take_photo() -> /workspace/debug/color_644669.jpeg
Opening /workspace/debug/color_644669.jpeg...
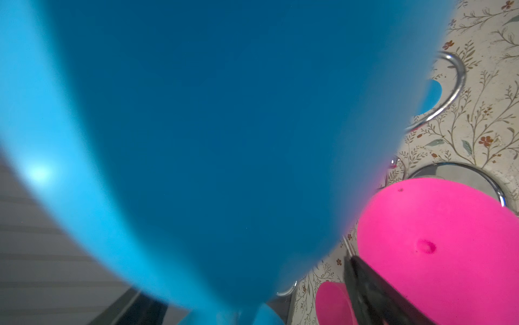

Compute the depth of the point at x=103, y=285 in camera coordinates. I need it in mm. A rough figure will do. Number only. 455
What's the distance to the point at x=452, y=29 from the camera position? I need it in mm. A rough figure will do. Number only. 376
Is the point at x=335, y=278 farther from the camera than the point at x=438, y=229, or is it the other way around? point at x=335, y=278
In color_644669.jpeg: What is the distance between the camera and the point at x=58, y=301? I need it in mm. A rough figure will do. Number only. 424
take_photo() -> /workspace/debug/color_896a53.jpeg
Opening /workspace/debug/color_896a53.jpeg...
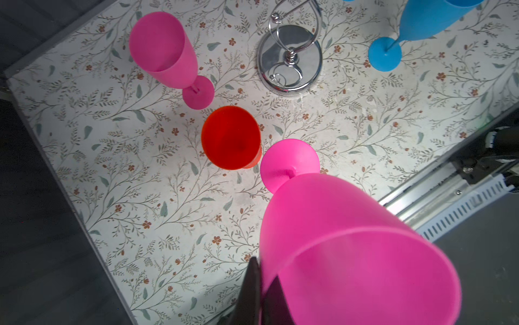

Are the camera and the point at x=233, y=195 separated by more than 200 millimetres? yes
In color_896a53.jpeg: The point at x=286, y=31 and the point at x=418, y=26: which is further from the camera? point at x=286, y=31
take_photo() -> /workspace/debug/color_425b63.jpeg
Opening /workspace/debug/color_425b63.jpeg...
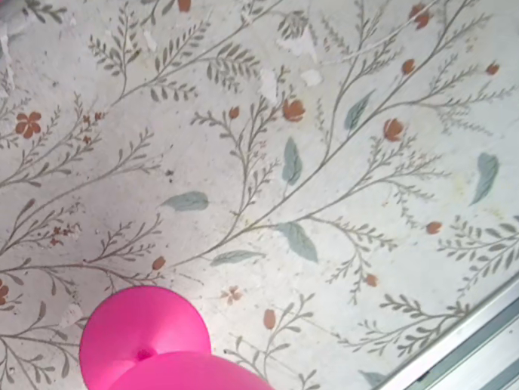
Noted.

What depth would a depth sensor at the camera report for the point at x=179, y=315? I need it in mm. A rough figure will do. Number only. 282
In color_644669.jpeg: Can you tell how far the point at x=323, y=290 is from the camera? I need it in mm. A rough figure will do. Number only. 340
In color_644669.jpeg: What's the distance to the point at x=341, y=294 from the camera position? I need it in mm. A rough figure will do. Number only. 344
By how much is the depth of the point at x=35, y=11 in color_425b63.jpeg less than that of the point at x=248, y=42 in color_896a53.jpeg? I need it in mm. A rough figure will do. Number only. 173
